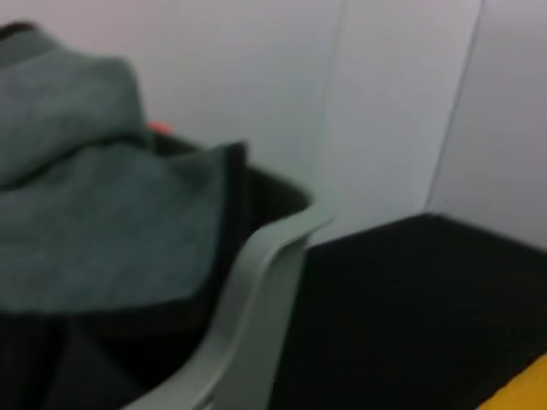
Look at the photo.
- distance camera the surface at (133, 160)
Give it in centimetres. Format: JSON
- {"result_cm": 21.0}
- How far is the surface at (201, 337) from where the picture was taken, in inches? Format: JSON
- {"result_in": 5.5}
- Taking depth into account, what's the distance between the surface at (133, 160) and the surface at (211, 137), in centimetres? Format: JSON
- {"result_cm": 30.7}
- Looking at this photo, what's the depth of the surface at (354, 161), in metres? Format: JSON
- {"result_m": 0.713}
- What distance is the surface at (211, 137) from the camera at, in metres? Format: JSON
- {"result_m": 0.513}
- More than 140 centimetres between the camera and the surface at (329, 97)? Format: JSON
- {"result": false}
